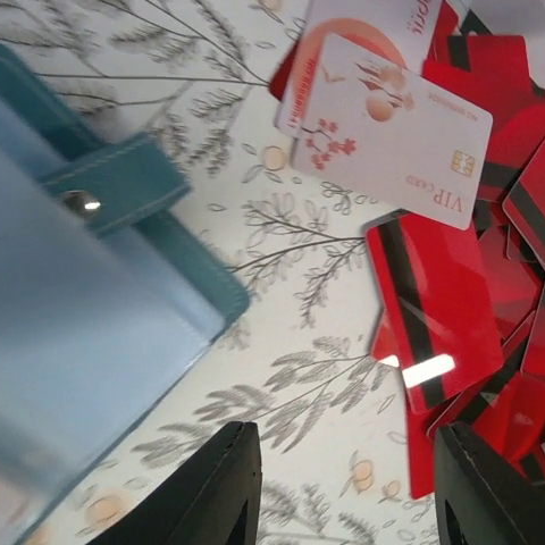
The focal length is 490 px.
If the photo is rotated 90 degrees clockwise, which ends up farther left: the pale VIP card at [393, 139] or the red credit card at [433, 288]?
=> the red credit card
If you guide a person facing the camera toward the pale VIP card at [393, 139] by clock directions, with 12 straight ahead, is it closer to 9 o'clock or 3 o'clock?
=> 9 o'clock
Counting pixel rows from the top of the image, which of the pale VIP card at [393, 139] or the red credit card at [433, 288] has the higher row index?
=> the red credit card
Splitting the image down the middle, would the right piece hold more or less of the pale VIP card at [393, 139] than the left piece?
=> more
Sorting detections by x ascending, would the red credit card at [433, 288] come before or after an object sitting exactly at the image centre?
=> after
